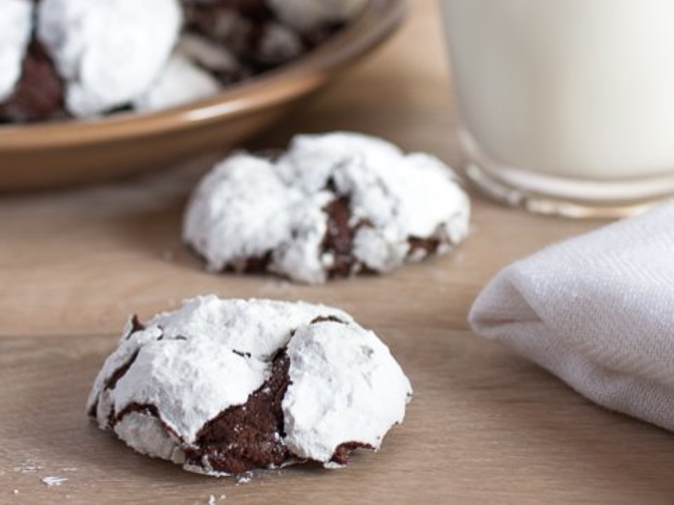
What's the overall length of the chocolate crackle cookie at column 250, row 385? A rough figure will do. Write numbers in words.
Answer:
fifty-four millimetres
camera to the chocolate crackle cookie at column 250, row 385 distance pls
A rough figure will do. Write numbers in words.
Answer:
three hundred forty-seven millimetres
